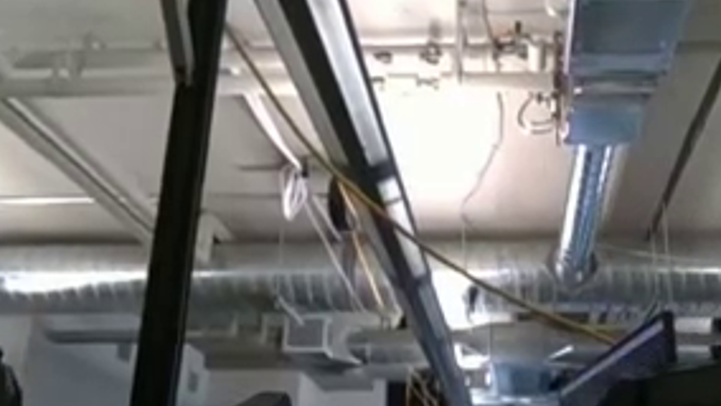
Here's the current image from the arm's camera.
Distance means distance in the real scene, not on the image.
**Question:** How far does pixel (651, 156) sit from pixel (153, 87)? A rough figure will do. Tell me briefly.
**Answer:** Straight-line distance, pixel (153, 87) to pixel (651, 156): 1.9 metres.

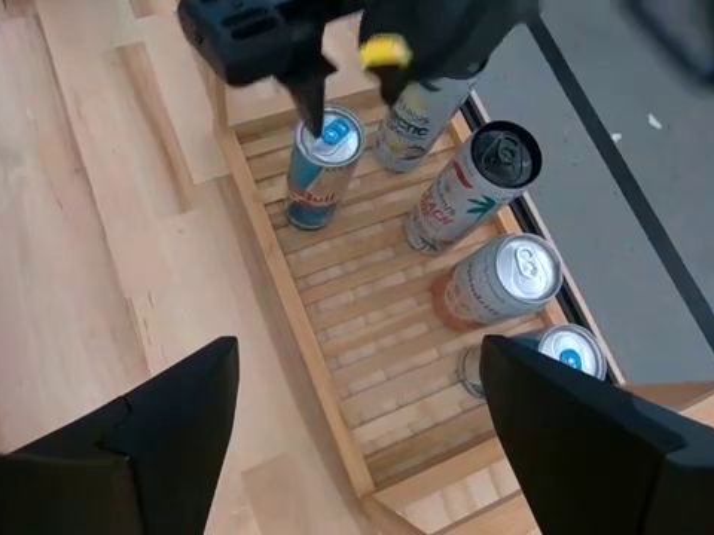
**Question:** How far does pixel (613, 143) sit from pixel (628, 454)? A rough figure will do. Tell me briefly.
**Answer:** Straight-line distance, pixel (628, 454) to pixel (613, 143): 1.8 metres.

